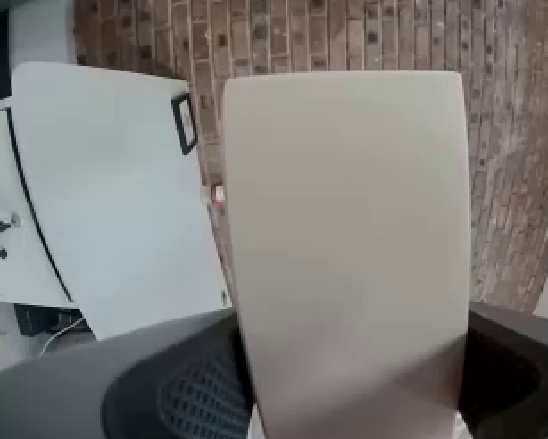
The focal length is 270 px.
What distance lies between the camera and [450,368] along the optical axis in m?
0.064

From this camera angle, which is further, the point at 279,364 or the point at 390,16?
the point at 390,16

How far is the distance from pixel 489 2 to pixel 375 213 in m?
1.186

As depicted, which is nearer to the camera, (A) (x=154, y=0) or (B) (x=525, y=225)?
(A) (x=154, y=0)

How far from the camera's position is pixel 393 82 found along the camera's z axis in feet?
0.178

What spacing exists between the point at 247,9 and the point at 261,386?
0.888 metres

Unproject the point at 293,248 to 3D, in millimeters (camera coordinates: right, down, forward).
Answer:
(5, 7, 65)

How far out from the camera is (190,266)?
741 mm

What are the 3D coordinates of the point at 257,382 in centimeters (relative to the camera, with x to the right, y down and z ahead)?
(-0.6, 4.7, 7.5)

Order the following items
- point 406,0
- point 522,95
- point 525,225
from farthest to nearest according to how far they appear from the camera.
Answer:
1. point 525,225
2. point 522,95
3. point 406,0

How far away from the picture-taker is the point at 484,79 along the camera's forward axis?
70.7cm

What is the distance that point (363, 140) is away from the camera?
5.8cm

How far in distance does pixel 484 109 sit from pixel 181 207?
1.099 m

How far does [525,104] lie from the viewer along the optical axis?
2.401 feet

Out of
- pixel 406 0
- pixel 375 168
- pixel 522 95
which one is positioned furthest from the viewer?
pixel 522 95

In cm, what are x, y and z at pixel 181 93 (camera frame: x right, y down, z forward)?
(-27.0, -33.6, 70.5)

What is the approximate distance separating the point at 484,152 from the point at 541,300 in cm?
137.9

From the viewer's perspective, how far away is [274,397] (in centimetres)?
7.6

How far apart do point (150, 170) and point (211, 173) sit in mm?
342

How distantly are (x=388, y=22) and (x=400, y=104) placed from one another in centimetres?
90.1

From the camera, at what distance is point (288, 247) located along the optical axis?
6.6cm

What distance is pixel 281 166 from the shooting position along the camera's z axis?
63mm

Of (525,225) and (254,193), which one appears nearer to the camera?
(254,193)
